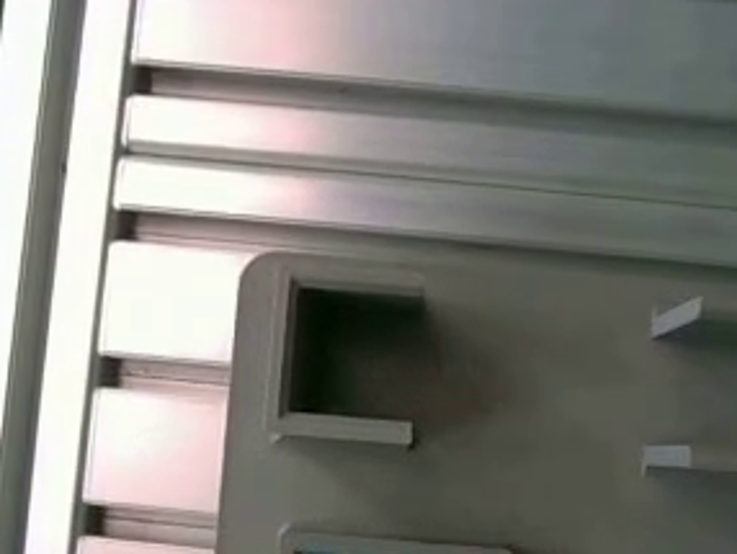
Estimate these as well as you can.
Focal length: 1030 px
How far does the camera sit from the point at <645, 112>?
0.281 metres

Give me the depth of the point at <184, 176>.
0.281 metres

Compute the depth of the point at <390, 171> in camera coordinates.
0.280 metres

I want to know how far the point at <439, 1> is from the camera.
0.285 metres

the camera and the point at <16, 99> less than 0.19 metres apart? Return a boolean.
false

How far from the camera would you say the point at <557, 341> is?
0.265 metres

